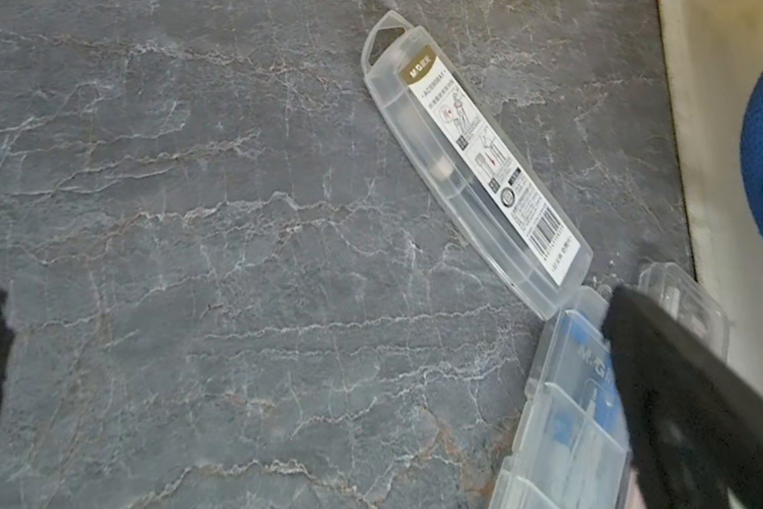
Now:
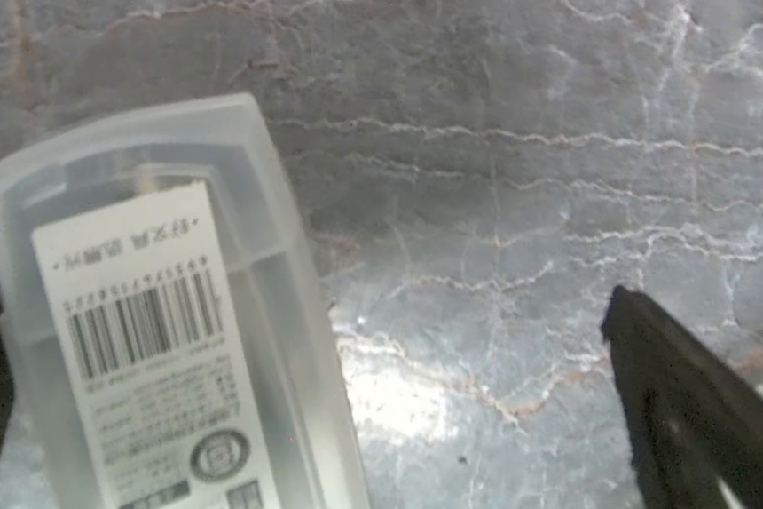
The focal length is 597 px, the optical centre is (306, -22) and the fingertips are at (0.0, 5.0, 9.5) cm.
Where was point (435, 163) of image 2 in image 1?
[306, 347]
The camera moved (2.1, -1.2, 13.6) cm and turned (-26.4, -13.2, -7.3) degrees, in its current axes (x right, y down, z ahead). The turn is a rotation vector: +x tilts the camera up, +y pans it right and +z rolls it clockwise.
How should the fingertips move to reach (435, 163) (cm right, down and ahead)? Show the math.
Match in image 1: (306, 347)
Lens distortion: small, but non-square pixels can throw off triangulation
Estimated depth ≈ 11.1 cm
Right of the camera ≈ 2.4 cm
Down from the camera ≈ 3.2 cm
Offset = (right, down, depth) − fingertips = (2.4, 3.2, 11.1) − (0.0, 5.0, 9.5) = (2.4, -1.8, 1.6) cm
Between the fingers? no
